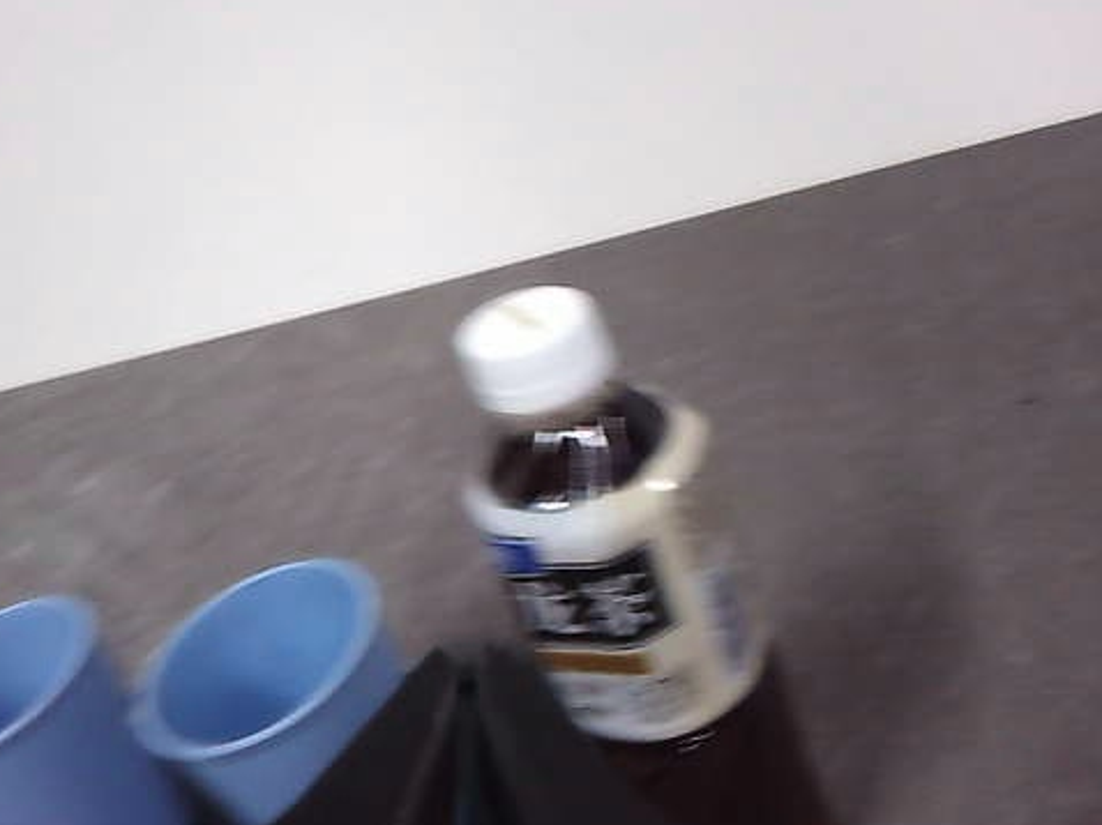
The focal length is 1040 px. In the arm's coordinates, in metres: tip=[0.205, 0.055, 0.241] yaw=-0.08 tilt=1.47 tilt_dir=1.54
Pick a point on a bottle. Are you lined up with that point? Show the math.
Bottle: at (593, 503)
Spot straight below the gripper: below the image
Offset right in the image ≈ 0.012 m
Offset up in the image ≈ 0.106 m
Image right, in the arm's axes = (cos(yaw), sin(yaw)) = (cos(-0.08), sin(-0.08)) = (0.997, -0.080)
Image up, in the arm's axes = (-sin(yaw), cos(yaw)) = (0.080, 0.997)
Move = offset right * image right + offset up * image up = 0.012 * (0.997, -0.080) + 0.106 * (0.080, 0.997) = (0.020, 0.105) m
Goal = tip + move = (0.205, 0.055) + (0.020, 0.105) = (0.225, 0.160) m
Distance to move = sqrt(0.020^2 + 0.105^2) = 0.107 m
Lined up (within 0.02 m)? 0.107 >= 0.02, so no
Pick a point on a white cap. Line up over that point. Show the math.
White cap: at (531, 349)
Spot straight below the gripper: below the image
Offset right in the image ≈ 0.010 m
Offset up in the image ≈ 0.121 m
Image right, in the arm's axes = (cos(yaw), sin(yaw)) = (cos(-0.08), sin(-0.08)) = (0.997, -0.080)
Image up, in the arm's axes = (-sin(yaw), cos(yaw)) = (0.080, 0.997)
Move = offset right * image right + offset up * image up = 0.010 * (0.997, -0.080) + 0.121 * (0.080, 0.997) = (0.020, 0.120) m
Goal = tip + move = (0.205, 0.055) + (0.020, 0.120) = (0.225, 0.175) m
Distance to move = sqrt(0.020^2 + 0.120^2) = 0.122 m
Lined up before moving (within 0.02 m)? 0.122 >= 0.02, so no
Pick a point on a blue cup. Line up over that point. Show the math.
Blue cup: at (65, 786)
Spot straight below the gripper: below the image
Offset right in the image ≈ -0.204 m
Offset up in the image ≈ 0.171 m
Image right, in the arm's axes = (cos(yaw), sin(yaw)) = (cos(-0.08), sin(-0.08)) = (0.997, -0.080)
Image up, in the arm's axes = (-sin(yaw), cos(yaw)) = (0.080, 0.997)
Move = offset right * image right + offset up * image up = -0.204 * (0.997, -0.080) + 0.171 * (0.080, 0.997) = (-0.190, 0.187) m
Goal = tip + move = (0.205, 0.055) + (-0.190, 0.187) = (0.015, 0.242) m
Distance to move = sqrt((-0.190)^2 + 0.187^2) = 0.267 m
Lined up before moving (within 0.02 m)? 0.267 >= 0.02, so no
